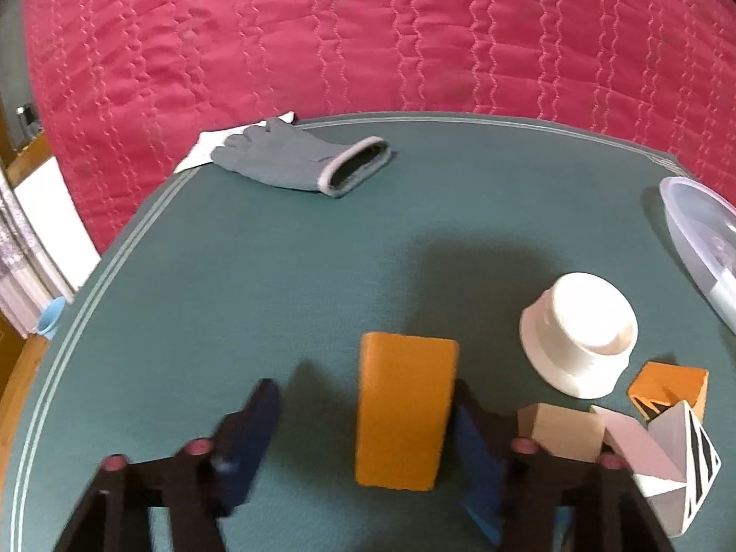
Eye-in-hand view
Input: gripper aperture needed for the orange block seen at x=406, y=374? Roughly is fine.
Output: around 3 centimeters
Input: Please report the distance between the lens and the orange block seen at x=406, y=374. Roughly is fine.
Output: around 9 centimeters
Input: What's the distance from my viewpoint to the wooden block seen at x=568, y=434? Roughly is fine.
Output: around 8 centimeters
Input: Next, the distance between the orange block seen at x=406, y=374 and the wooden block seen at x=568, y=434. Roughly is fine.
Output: around 6 centimeters
